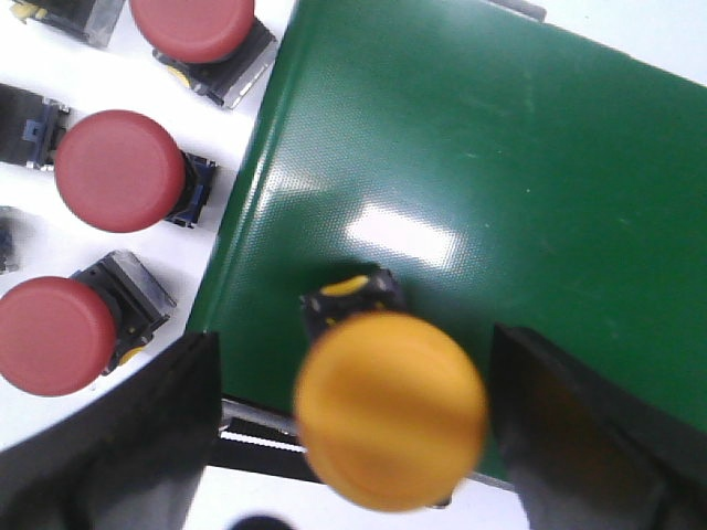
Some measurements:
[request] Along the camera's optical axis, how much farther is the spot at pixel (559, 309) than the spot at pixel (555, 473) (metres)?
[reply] around 0.092 metres
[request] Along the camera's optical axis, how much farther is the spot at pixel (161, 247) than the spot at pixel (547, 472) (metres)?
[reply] around 0.148 metres
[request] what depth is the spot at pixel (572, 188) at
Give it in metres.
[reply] around 0.182 metres
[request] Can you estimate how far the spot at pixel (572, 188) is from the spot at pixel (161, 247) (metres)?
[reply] around 0.172 metres
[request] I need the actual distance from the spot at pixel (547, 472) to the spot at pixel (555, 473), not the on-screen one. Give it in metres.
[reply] around 0.003 metres
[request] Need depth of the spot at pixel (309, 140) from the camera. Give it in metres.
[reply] around 0.176 metres
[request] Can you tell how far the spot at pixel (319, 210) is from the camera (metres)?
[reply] around 0.178 metres
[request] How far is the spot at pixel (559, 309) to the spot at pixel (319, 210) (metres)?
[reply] around 0.088 metres
